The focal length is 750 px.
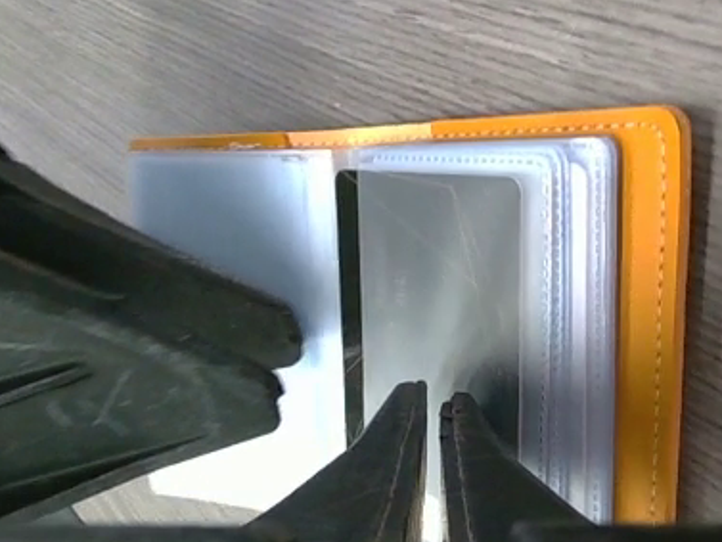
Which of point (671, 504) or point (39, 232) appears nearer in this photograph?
point (671, 504)

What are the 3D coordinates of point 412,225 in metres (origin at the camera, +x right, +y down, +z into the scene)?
(0.011, -0.009, 0.156)

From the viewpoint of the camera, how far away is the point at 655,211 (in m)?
0.120

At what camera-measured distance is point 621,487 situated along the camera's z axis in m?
0.129

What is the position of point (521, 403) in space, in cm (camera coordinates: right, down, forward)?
(3.1, 2.5, 13.9)

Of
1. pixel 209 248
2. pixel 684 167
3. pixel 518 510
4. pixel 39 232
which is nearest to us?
pixel 518 510

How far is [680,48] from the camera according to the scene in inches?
4.77

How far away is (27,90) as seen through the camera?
0.327m

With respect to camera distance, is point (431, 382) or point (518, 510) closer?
point (518, 510)

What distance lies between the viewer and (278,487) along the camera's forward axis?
198mm

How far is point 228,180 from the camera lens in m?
0.196

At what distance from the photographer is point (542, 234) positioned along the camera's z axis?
0.432ft

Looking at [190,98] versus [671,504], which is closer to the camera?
[671,504]

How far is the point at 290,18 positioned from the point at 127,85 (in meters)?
0.090

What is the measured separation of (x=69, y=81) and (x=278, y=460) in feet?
0.585

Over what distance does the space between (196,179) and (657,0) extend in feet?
0.409

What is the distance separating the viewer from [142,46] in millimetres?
253

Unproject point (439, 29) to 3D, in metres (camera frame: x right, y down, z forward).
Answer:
(0.017, -0.051, 0.160)

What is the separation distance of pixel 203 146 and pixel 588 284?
0.122 metres

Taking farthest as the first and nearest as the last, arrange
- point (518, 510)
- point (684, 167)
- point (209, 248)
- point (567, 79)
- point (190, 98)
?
point (190, 98)
point (209, 248)
point (567, 79)
point (684, 167)
point (518, 510)

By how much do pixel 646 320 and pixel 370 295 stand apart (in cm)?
6.5

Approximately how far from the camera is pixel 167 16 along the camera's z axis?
0.788ft

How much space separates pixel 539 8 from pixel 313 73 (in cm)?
6.8
